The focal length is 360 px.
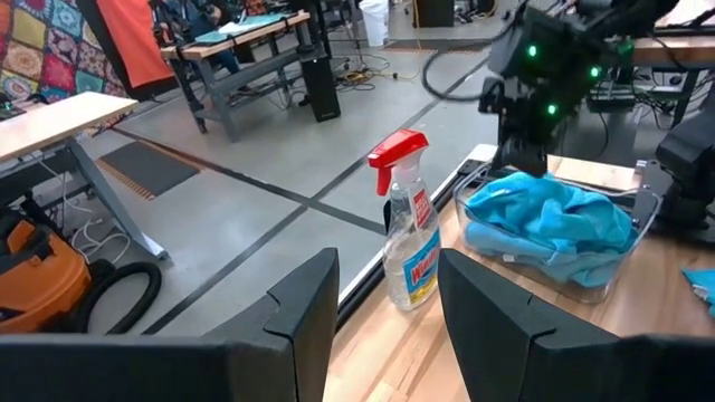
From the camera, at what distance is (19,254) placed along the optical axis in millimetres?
1697

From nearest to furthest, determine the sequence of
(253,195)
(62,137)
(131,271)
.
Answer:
1. (62,137)
2. (131,271)
3. (253,195)

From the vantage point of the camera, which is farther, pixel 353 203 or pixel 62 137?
pixel 353 203

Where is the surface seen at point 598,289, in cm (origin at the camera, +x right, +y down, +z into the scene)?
(34.6, 12.5, 51.9)

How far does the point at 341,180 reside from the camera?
8.485ft

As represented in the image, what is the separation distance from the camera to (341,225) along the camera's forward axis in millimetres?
2152

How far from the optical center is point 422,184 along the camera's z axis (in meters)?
0.463

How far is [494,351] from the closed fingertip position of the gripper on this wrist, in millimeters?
42

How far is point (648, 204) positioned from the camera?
595 mm

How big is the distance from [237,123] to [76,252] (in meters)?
2.247

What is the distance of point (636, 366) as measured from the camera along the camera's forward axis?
0.041 meters

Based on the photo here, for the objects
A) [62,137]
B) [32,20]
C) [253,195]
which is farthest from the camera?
[32,20]

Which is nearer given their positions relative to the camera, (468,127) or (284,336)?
(284,336)

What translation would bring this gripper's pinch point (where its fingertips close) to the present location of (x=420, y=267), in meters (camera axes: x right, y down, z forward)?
(0.074, 0.069, 0.393)

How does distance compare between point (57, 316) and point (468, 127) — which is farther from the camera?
point (468, 127)

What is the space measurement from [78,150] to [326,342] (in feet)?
8.054

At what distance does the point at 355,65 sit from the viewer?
475.1cm

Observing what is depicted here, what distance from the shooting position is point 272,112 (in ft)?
13.033

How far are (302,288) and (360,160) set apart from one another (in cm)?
272.1

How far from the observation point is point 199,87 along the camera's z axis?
150.80 inches

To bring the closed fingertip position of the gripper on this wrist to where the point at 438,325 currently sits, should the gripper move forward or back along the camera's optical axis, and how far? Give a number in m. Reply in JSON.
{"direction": "forward", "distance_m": 0.414}

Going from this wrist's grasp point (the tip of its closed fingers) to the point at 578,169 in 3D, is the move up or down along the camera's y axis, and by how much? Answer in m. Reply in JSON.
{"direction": "up", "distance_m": 0.091}

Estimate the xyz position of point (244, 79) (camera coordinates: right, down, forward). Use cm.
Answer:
(-111.2, -119.3, 346.4)

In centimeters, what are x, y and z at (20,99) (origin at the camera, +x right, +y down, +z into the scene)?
(-229.5, -70.4, 242.4)

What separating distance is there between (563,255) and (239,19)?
386.0 centimetres

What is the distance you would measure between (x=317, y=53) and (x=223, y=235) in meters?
2.013

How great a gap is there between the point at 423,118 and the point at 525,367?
10.743 ft
